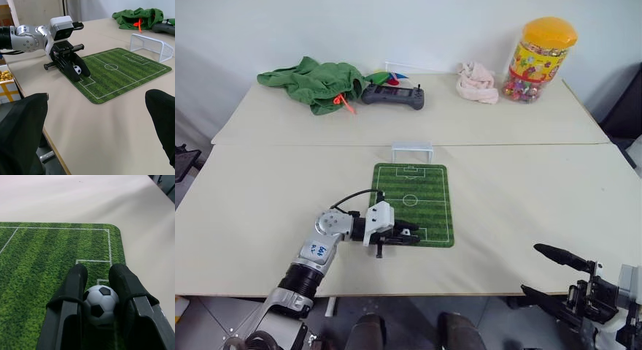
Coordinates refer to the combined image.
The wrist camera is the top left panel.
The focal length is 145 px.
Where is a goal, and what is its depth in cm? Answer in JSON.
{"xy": [151, 46], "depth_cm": 42.7}
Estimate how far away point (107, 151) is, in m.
0.18
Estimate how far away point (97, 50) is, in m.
0.47
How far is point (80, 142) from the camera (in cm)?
19.0
